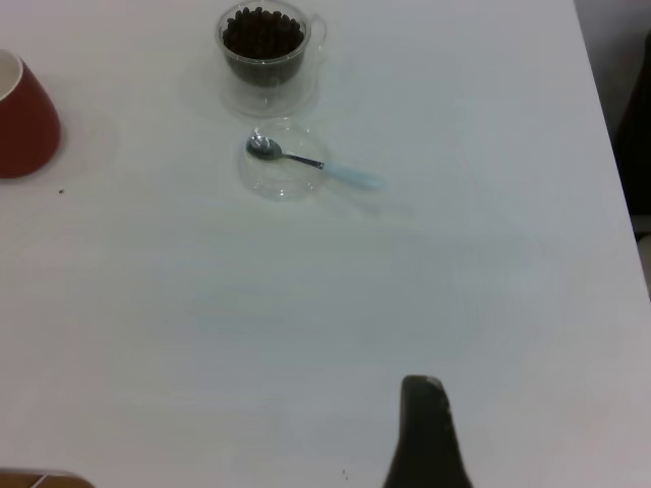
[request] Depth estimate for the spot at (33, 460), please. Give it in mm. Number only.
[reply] 441
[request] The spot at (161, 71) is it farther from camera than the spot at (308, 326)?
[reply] yes
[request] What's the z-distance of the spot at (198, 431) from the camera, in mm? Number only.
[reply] 453
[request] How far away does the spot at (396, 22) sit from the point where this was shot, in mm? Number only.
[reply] 678
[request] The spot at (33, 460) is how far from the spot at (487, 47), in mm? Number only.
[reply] 570
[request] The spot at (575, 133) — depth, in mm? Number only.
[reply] 601
